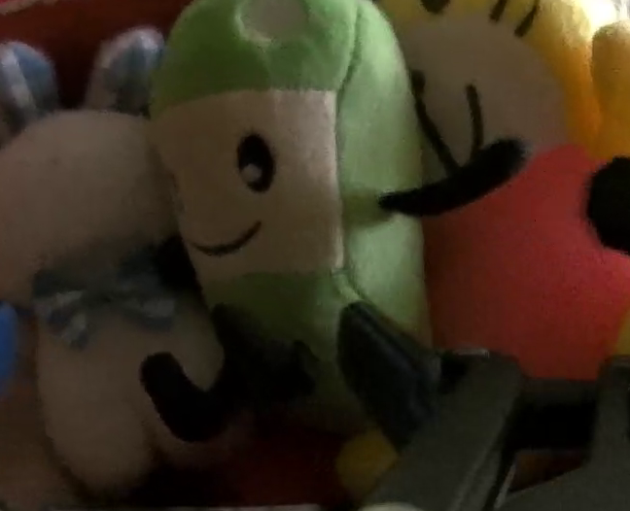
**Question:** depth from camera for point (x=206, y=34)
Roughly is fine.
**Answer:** approximately 174 millimetres

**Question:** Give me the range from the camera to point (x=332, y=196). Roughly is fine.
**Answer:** approximately 172 millimetres

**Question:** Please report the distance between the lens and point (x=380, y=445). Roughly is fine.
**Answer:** approximately 197 millimetres

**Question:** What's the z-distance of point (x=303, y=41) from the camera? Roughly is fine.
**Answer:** approximately 169 millimetres

